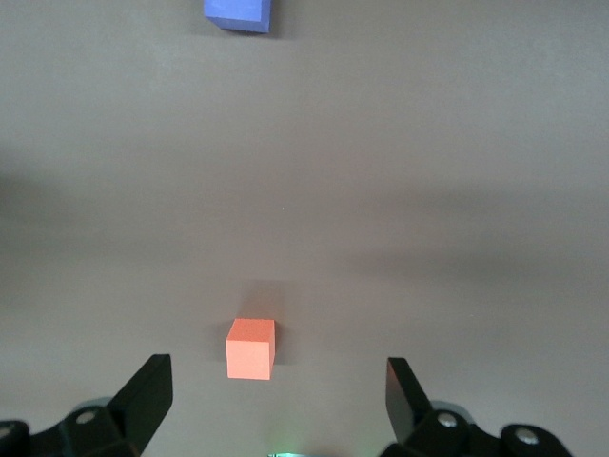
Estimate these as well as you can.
With respect to the gripper, is the orange block seen at (250,340) located on the left or on the right?
Options: left | right
Answer: left
In a straight line, how far is the blue block seen at (233,14) from the fingertips?
Options: 36.2 centimeters | 17.4 centimeters | 25.1 centimeters
Answer: 36.2 centimeters
Would the orange block seen at (250,340) remain out ahead of the end effector after it moves 50 centimeters forward?
Options: No | Yes
Answer: No
